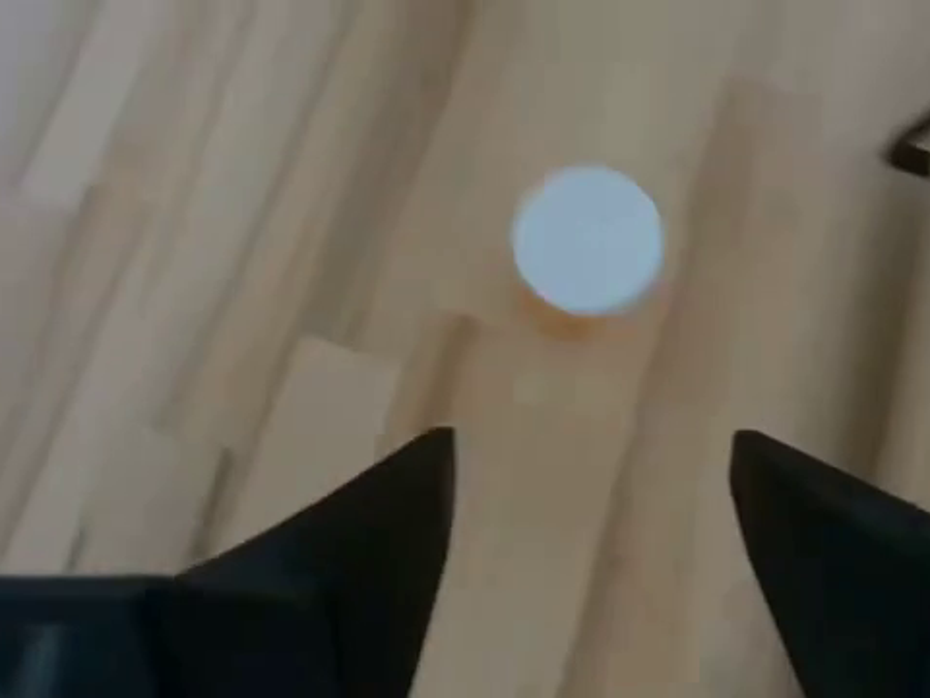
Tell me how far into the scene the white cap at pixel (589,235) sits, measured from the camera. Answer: Estimated at 18.7 centimetres.
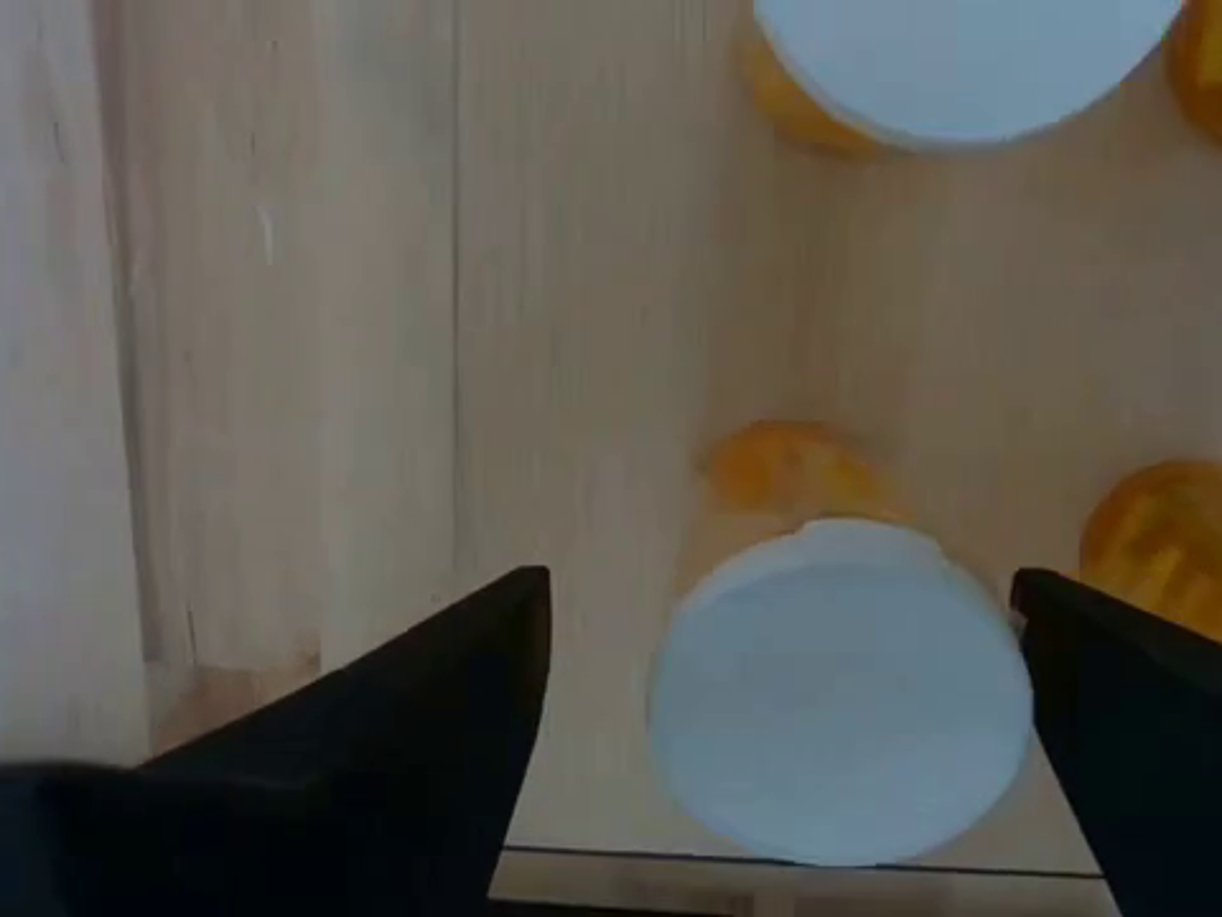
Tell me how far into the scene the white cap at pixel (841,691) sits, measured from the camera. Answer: Estimated at 9.0 centimetres.
